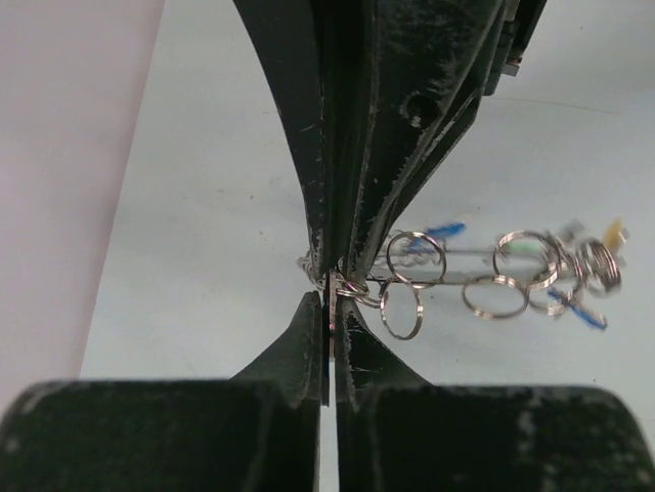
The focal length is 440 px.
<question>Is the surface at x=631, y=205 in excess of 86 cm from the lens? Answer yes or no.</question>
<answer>No.</answer>
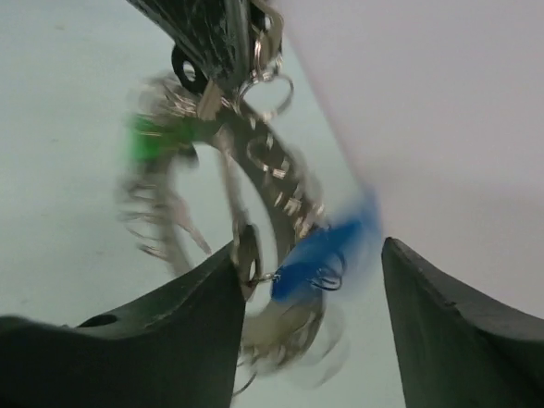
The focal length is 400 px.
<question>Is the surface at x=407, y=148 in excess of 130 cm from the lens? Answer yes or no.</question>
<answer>No.</answer>
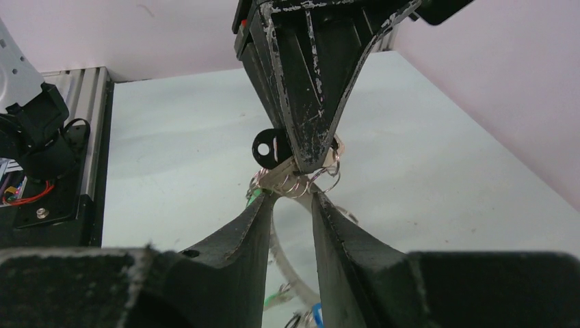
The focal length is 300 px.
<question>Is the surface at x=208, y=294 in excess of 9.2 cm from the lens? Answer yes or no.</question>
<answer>No.</answer>
